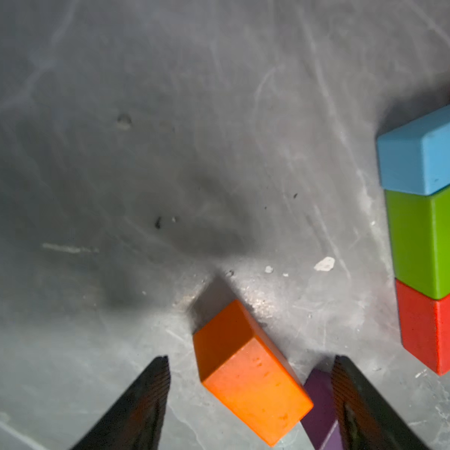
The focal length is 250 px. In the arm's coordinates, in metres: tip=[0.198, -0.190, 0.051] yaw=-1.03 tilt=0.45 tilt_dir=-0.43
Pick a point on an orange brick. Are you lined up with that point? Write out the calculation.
Orange brick: at (248, 375)
Spot straight below the gripper: (250, 347)
Error right in the image ≈ -0.001 m
Error up in the image ≈ -0.013 m
Image right, in the arm's axes = (cos(yaw), sin(yaw)) = (cos(-1.03), sin(-1.03)) = (0.515, -0.857)
Image up, in the arm's axes = (-sin(yaw), cos(yaw)) = (0.857, 0.515)
Move = error right × image right + error up × image up = -0.001 × (0.515, -0.857) + (-0.013) × (0.857, 0.515) = (-0.012, -0.006) m
Goal = tip + move = (0.198, -0.190) + (-0.012, -0.006) = (0.186, -0.196) m
Length of the move = √((-0.012)² + (-0.006)²) = 0.013 m
Lined up (within 0.02 m)? 0.013 < 0.02, so yes
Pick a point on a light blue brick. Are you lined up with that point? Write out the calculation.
Light blue brick: at (446, 144)
Spot straight below the gripper: (250, 347)
Error right in the image ≈ 0.096 m
Error up in the image ≈ 0.079 m
Image right, in the arm's axes = (cos(yaw), sin(yaw)) = (cos(-1.03), sin(-1.03)) = (0.515, -0.857)
Image up, in the arm's axes = (-sin(yaw), cos(yaw)) = (0.857, 0.515)
Move = error right × image right + error up × image up = 0.096 × (0.515, -0.857) + 0.079 × (0.857, 0.515) = (0.117, -0.042) m
Goal = tip + move = (0.198, -0.190) + (0.117, -0.042) = (0.315, -0.232) m
Length of the move = √(0.117² + (-0.042)²) = 0.124 m
Lined up (within 0.02 m)? 0.124 ≥ 0.02, so no
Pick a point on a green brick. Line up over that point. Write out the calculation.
Green brick: at (431, 221)
Spot straight below the gripper: (250, 347)
Error right in the image ≈ 0.097 m
Error up in the image ≈ 0.043 m
Image right, in the arm's axes = (cos(yaw), sin(yaw)) = (cos(-1.03), sin(-1.03)) = (0.515, -0.857)
Image up, in the arm's axes = (-sin(yaw), cos(yaw)) = (0.857, 0.515)
Move = error right × image right + error up × image up = 0.097 × (0.515, -0.857) + 0.043 × (0.857, 0.515) = (0.087, -0.061) m
Goal = tip + move = (0.198, -0.190) + (0.087, -0.061) = (0.285, -0.251) m
Length of the move = √(0.087² + (-0.061)²) = 0.106 m
Lined up before the move (within 0.02 m)? 0.106 ≥ 0.02, so no
